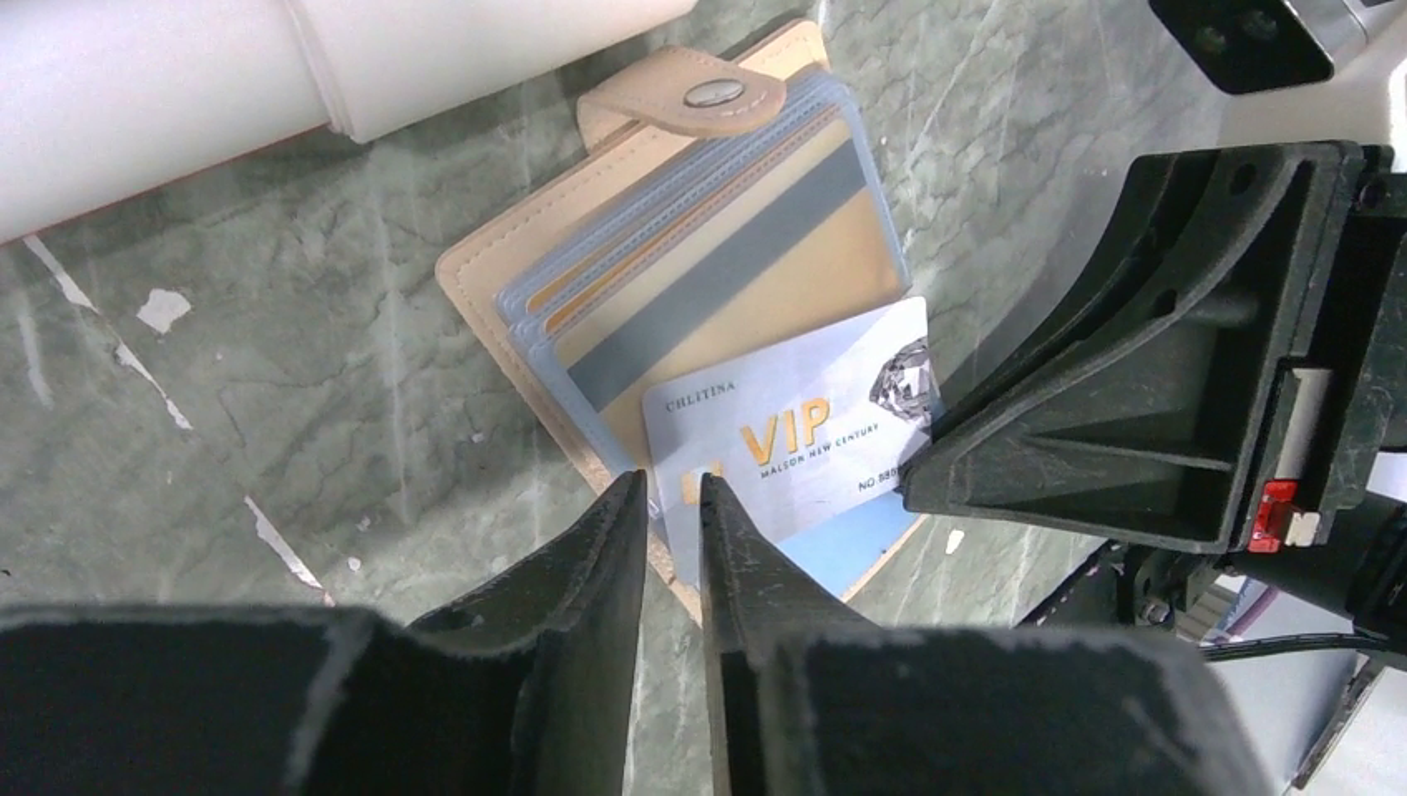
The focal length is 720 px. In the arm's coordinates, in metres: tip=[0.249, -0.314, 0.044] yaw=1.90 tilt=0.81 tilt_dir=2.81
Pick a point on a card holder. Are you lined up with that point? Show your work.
Card holder: at (730, 249)
Spot straight below the gripper: (607, 444)
Offset right in the picture ≈ 0.019 m
Offset up in the picture ≈ 0.047 m
Picture right, in the arm's axes = (cos(yaw), sin(yaw)) = (cos(1.90), sin(1.90)) = (-0.323, 0.946)
Picture up, in the arm's axes = (-sin(yaw), cos(yaw)) = (-0.946, -0.323)
Move = offset right · picture right + offset up · picture up = 0.019 · (-0.323, 0.946) + 0.047 · (-0.946, -0.323) = (-0.051, 0.003) m
Goal = tip + move = (0.249, -0.314) + (-0.051, 0.003) = (0.198, -0.311) m
Length of the move = √((-0.051)² + 0.003²) = 0.051 m
Lined up (within 0.02 m)? 0.051 ≥ 0.02, so no
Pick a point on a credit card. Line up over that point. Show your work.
Credit card: at (797, 440)
Spot straight below the gripper: (607, 444)
Offset right in the picture ≈ 0.045 m
Offset up in the picture ≈ -0.002 m
Picture right, in the arm's axes = (cos(yaw), sin(yaw)) = (cos(1.90), sin(1.90)) = (-0.323, 0.946)
Picture up, in the arm's axes = (-sin(yaw), cos(yaw)) = (-0.946, -0.323)
Move = offset right · picture right + offset up · picture up = 0.045 · (-0.323, 0.946) + (-0.002) · (-0.946, -0.323) = (-0.013, 0.043) m
Goal = tip + move = (0.249, -0.314) + (-0.013, 0.043) = (0.236, -0.271) m
Length of the move = √((-0.013)² + 0.043²) = 0.045 m
Lined up before moving (within 0.02 m)? 0.045 ≥ 0.02, so no
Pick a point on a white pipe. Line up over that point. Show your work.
White pipe: at (332, 67)
Spot straight below the gripper: (607, 444)
Offset right in the picture ≈ -0.056 m
Offset up in the picture ≈ 0.075 m
Picture right, in the arm's axes = (cos(yaw), sin(yaw)) = (cos(1.90), sin(1.90)) = (-0.323, 0.946)
Picture up, in the arm's axes = (-sin(yaw), cos(yaw)) = (-0.946, -0.323)
Move = offset right · picture right + offset up · picture up = -0.056 · (-0.323, 0.946) + 0.075 · (-0.946, -0.323) = (-0.053, -0.077) m
Goal = tip + move = (0.249, -0.314) + (-0.053, -0.077) = (0.196, -0.391) m
Length of the move = √((-0.053)² + (-0.077)²) = 0.093 m
Lined up before moving (within 0.02 m)? 0.093 ≥ 0.02, so no
